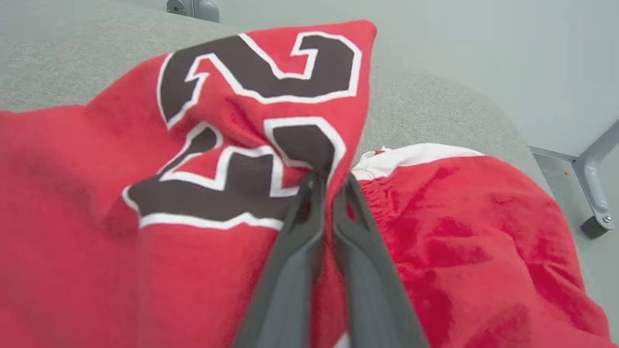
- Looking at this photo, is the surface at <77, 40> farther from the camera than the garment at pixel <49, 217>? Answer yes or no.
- Yes
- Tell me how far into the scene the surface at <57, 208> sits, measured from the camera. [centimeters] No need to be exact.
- Approx. 14 centimeters
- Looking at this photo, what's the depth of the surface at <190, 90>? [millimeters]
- Approx. 119 millimeters
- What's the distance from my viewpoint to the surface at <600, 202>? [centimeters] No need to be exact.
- Approx. 75 centimeters
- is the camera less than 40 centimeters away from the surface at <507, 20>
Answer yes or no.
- No
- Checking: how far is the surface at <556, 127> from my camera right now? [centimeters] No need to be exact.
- Approx. 75 centimeters
